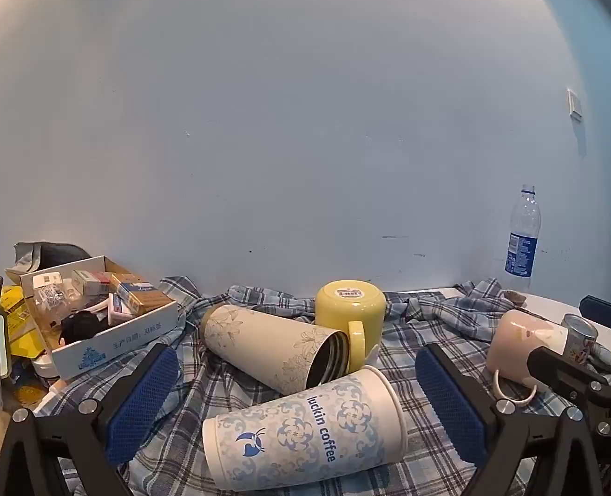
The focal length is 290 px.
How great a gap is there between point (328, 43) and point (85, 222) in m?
0.547

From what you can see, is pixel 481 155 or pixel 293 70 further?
pixel 481 155

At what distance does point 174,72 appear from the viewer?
1.265 feet

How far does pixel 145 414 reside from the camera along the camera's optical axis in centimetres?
7.2

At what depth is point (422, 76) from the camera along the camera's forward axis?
0.447m

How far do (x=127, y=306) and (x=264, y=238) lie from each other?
25.2 centimetres

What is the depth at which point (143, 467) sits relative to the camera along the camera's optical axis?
15.2 centimetres

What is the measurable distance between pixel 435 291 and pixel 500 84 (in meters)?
0.515

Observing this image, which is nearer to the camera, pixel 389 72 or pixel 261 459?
pixel 261 459

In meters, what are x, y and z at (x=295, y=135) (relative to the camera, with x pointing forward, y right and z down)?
(0.447, -0.015, -0.187)

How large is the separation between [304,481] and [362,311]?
0.606 feet

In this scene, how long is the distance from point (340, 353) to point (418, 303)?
8.05 inches

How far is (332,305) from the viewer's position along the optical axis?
30.3cm

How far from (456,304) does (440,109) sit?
1.215 feet

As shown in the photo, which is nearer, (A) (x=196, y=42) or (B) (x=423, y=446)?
(B) (x=423, y=446)

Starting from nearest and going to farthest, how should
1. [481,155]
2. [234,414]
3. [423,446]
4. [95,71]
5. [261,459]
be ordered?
[261,459], [234,414], [423,446], [95,71], [481,155]

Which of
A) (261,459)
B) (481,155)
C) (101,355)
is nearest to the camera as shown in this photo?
(261,459)

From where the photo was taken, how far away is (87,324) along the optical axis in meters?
0.227

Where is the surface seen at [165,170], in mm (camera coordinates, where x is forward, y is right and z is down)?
(426, -234, -133)

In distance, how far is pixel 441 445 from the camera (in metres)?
0.192

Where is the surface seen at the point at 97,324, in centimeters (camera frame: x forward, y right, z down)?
(24.1, -22.5, 8.0)

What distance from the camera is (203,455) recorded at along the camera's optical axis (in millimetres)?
186

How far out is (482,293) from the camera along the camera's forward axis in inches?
18.16
